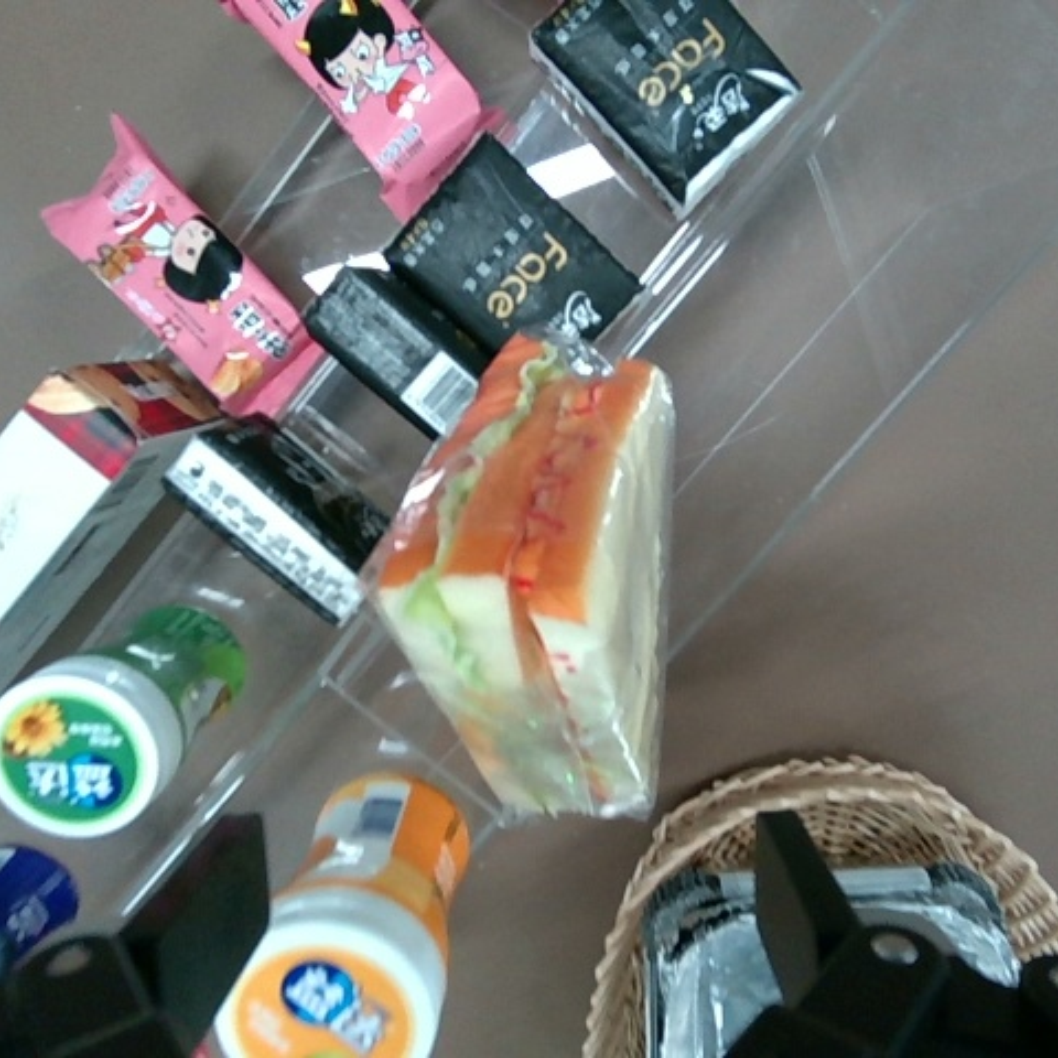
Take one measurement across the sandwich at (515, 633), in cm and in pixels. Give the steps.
Physical span ≈ 13.0 cm
Endpoints: (507, 807), (529, 338)
Apparent span = √((529 − 507)² + (807 − 338)²) = 470 px
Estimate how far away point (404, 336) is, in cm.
26.0
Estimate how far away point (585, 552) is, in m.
0.167
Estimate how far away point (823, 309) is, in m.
0.395
